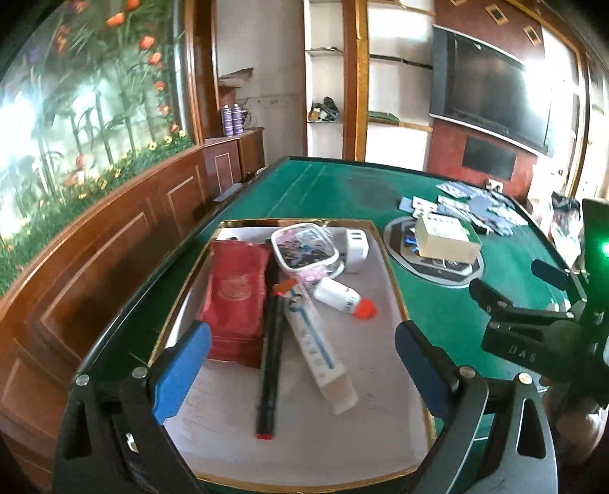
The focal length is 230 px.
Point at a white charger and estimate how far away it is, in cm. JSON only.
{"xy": [356, 254], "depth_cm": 28.0}
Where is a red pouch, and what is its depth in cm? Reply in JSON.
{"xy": [235, 294], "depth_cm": 23.5}
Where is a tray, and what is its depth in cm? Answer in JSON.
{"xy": [318, 452], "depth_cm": 13.9}
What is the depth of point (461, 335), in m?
0.219
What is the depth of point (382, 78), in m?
1.174
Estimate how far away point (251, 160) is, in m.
1.544
